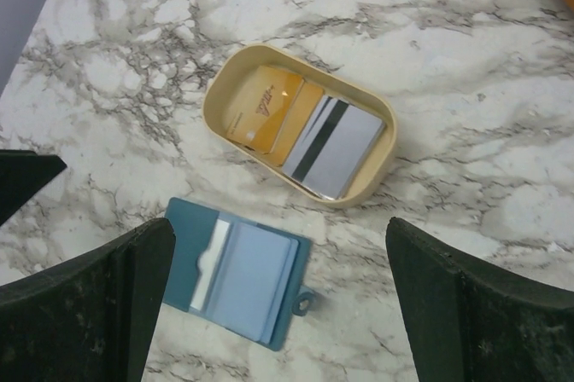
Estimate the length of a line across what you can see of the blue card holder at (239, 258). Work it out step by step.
Real span ≈ 10.1 cm
Edge pixels: (217, 323), (250, 220)
Span in pixels = √((250 - 217)² + (323 - 220)²) = 108 px
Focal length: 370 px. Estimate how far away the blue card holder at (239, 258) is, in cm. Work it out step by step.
Distance from the camera = focal length · real span / span in pixels = 370 · 10.1 / 108 = 34.6 cm
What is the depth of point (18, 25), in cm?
60.3
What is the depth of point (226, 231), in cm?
36.6
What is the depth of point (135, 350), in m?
0.113
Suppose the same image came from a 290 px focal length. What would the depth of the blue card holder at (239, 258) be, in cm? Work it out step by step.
Distance from the camera = focal length · real span / span in pixels = 290 · 10.1 / 108 = 27.1 cm
